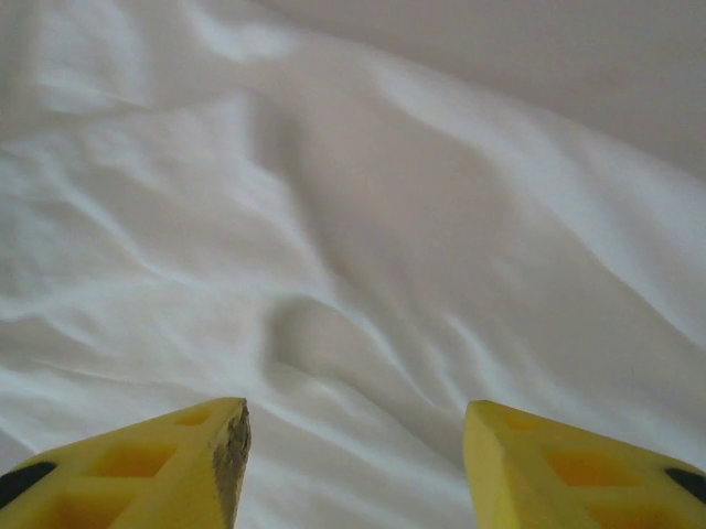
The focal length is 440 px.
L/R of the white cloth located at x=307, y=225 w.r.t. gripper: Left.
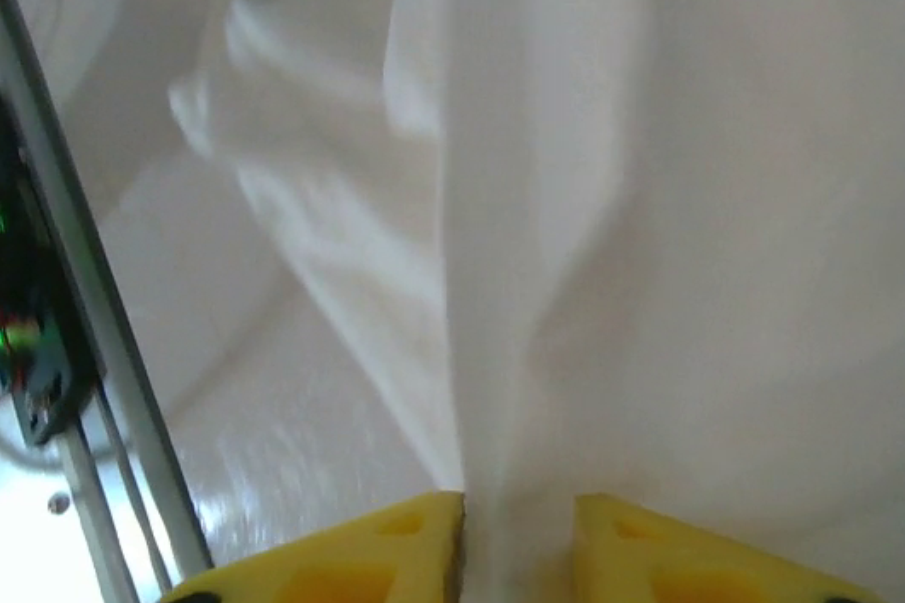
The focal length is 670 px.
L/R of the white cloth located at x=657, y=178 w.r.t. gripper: Right.
